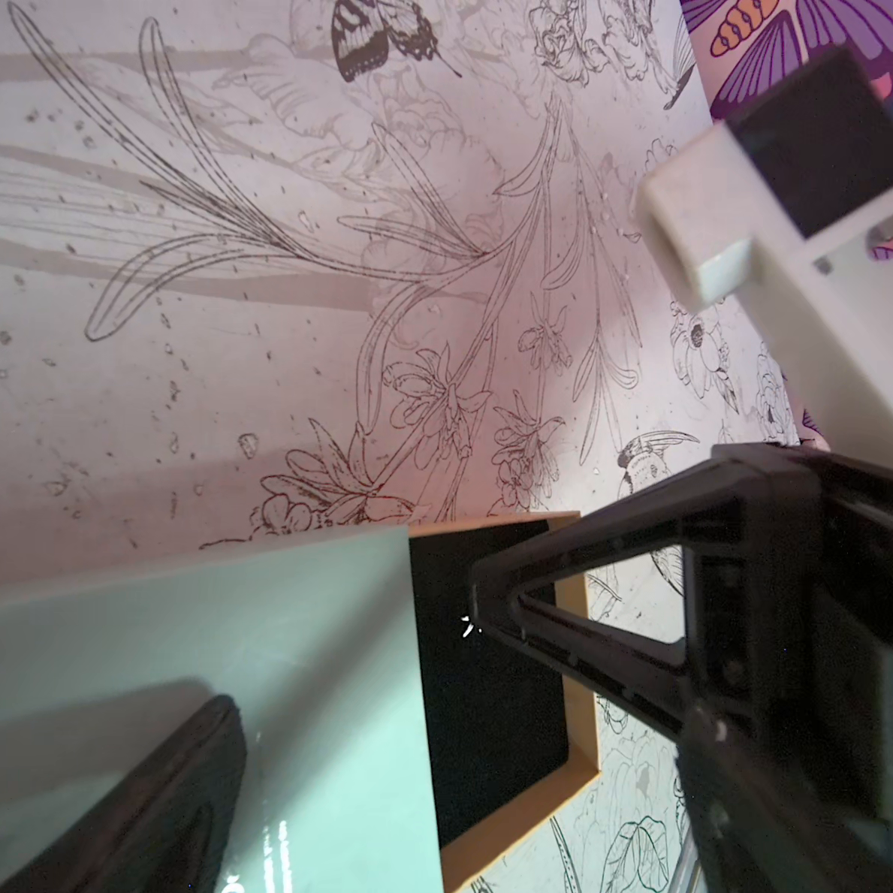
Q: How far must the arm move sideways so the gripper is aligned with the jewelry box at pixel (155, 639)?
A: The arm's lateral step to align the jaws with the jewelry box at pixel (155, 639) is 5.5cm left.
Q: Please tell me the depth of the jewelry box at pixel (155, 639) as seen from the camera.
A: The camera sees the jewelry box at pixel (155, 639) at a depth of 9.0cm.
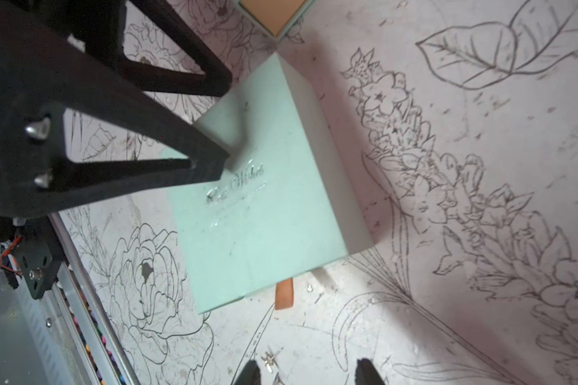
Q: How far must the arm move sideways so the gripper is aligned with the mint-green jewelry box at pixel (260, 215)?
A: The arm's lateral step to align the jaws with the mint-green jewelry box at pixel (260, 215) is 2.2cm left.
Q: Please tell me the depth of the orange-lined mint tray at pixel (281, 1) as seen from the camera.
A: The camera sees the orange-lined mint tray at pixel (281, 1) at a depth of 14.6cm.
